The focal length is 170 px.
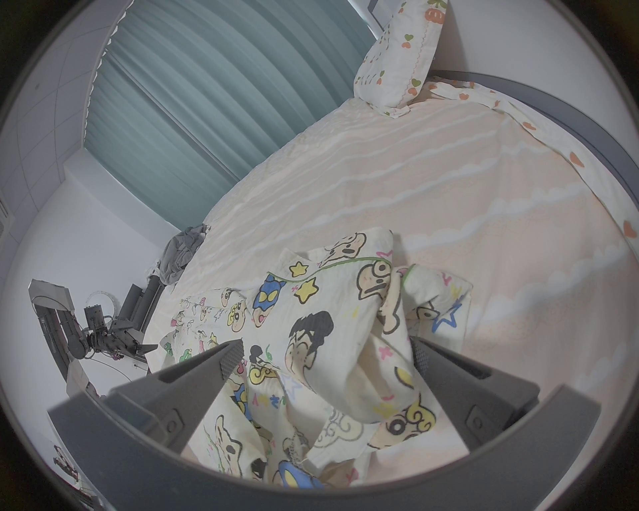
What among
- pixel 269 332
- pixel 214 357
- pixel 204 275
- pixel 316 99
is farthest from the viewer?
pixel 316 99

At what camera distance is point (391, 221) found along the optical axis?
171 millimetres

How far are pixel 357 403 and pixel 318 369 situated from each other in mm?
28

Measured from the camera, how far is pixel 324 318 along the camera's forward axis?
0.11 meters

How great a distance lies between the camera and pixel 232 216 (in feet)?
2.09

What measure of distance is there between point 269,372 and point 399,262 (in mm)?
159

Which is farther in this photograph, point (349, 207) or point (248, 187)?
point (248, 187)

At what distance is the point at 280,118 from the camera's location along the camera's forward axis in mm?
1135

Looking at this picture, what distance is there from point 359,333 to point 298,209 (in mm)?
262

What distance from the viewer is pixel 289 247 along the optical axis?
0.25 meters

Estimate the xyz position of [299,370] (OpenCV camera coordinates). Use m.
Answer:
(-0.012, 0.071, 0.094)

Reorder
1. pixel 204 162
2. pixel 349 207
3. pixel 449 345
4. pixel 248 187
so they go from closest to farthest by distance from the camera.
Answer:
pixel 449 345
pixel 349 207
pixel 248 187
pixel 204 162

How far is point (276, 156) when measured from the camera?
91.0 centimetres

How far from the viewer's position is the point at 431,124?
230 mm

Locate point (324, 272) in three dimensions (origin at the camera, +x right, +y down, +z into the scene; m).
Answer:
(0.005, 0.014, 0.144)

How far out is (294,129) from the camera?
47.41 inches

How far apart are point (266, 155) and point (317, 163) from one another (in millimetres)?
1305

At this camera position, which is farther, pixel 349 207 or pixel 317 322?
pixel 349 207

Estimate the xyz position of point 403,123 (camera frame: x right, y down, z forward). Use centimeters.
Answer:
(18.0, -28.0, 28.4)

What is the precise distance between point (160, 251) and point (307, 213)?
291.7 centimetres

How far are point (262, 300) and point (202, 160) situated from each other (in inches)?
76.60

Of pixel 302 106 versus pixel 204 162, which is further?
pixel 204 162

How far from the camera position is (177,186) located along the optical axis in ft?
5.38
